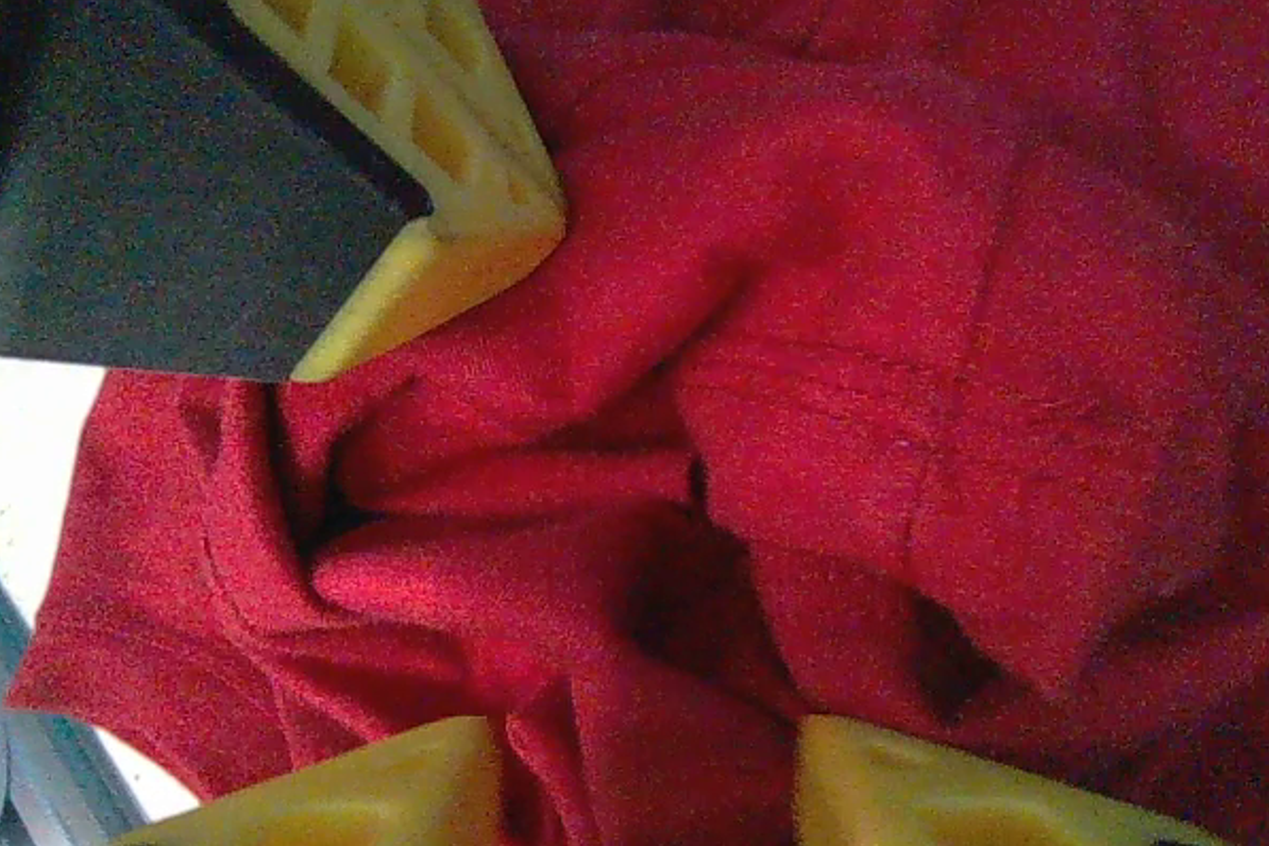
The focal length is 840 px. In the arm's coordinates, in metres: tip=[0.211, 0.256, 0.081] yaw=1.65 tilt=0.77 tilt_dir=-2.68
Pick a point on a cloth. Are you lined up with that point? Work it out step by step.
Cloth: at (889, 411)
Where the gripper would land if it went straight down: (670, 751)
Error right in the picture ≈ 0.029 m
Error up in the picture ≈ 0.036 m
Picture right, in the arm's axes = (cos(yaw), sin(yaw)) = (cos(1.65), sin(1.65)) = (-0.079, 0.997)
Picture up, in the arm's axes = (-sin(yaw), cos(yaw)) = (-0.997, -0.079)
Move = error right · picture right + error up · picture up = 0.029 · (-0.079, 0.997) + 0.036 · (-0.997, -0.079) = (-0.038, 0.026) m
Goal = tip + move = (0.211, 0.256) + (-0.038, 0.026) = (0.173, 0.282) m
Distance to move = √((-0.038)² + 0.026²) = 0.046 m
Lined up (within 0.02 m)? 0.046 ≥ 0.02, so no
